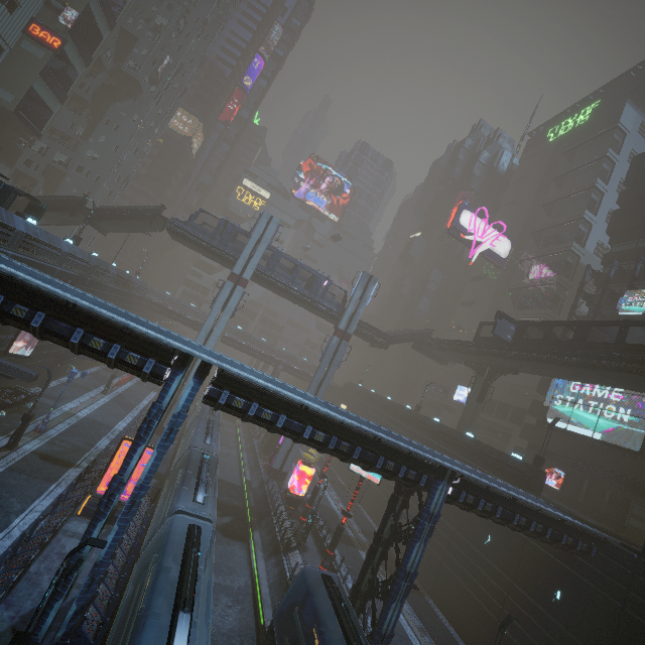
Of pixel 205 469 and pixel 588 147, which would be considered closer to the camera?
pixel 205 469

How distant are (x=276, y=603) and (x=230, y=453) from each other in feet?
76.7

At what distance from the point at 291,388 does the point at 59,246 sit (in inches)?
897

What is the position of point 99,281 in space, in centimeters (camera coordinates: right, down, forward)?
(-2340, -428, 3381)

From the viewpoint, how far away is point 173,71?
5531 cm

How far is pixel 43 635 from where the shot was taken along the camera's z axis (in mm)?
11641

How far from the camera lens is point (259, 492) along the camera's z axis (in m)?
33.8

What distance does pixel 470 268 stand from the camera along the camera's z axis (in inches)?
3076

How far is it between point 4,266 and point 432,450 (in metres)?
22.7

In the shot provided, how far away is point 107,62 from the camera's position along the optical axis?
51.1 meters

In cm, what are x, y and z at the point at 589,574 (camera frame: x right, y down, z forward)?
(1634, 1547, 1977)

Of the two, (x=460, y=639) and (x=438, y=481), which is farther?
(x=460, y=639)

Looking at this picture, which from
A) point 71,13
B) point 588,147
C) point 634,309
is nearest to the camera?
point 634,309

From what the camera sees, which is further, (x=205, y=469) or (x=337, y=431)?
(x=205, y=469)

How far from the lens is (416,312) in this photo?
256 ft

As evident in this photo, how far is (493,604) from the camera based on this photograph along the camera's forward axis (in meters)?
23.6

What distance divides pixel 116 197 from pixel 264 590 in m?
64.0

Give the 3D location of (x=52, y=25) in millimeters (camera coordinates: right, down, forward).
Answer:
(-29806, -32815, 35656)

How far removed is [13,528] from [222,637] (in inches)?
470

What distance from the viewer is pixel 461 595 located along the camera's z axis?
25.9 m

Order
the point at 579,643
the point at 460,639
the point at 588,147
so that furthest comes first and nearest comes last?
1. the point at 588,147
2. the point at 460,639
3. the point at 579,643

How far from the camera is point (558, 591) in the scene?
68.1ft

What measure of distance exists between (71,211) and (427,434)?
45.9 metres
